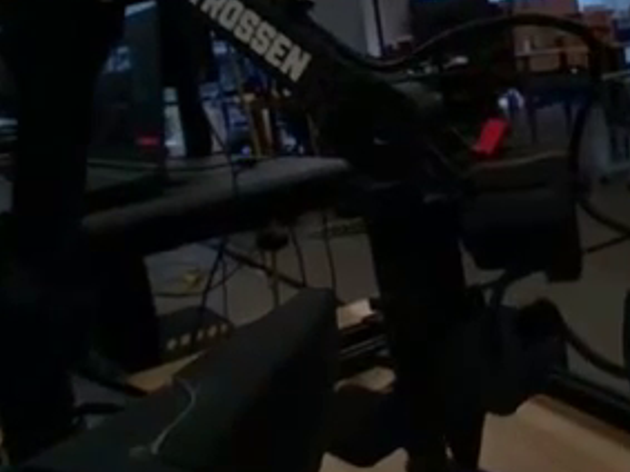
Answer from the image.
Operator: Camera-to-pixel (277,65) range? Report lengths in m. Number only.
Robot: 0.445
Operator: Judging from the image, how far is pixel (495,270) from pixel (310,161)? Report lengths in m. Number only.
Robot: 0.701
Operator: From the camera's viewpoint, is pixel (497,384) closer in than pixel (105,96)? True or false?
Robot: True
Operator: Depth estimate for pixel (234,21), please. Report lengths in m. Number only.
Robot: 0.452
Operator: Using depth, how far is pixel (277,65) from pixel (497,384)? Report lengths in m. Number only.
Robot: 0.234
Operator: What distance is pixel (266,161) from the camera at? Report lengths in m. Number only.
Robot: 1.172
